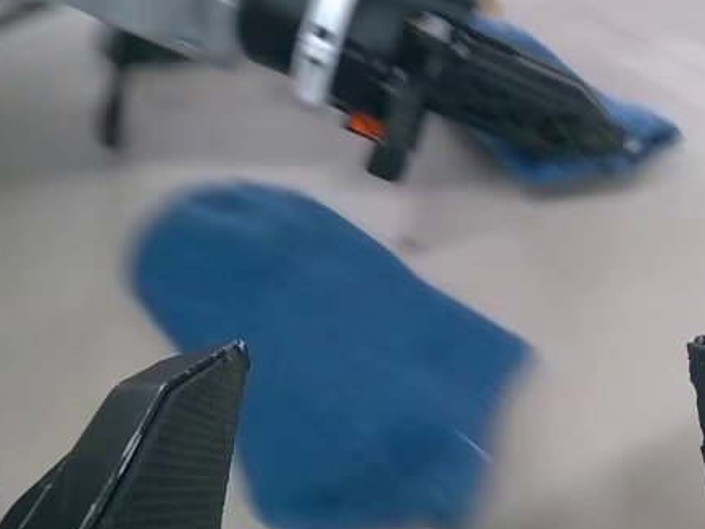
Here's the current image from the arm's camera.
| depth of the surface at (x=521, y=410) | 171 mm |
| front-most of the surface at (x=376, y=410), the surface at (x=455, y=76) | The surface at (x=376, y=410) |
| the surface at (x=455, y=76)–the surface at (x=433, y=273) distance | 70 mm |
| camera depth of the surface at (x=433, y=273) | 219 mm |
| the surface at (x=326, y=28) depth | 215 mm |
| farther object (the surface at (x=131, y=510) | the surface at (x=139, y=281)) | The surface at (x=139, y=281) |
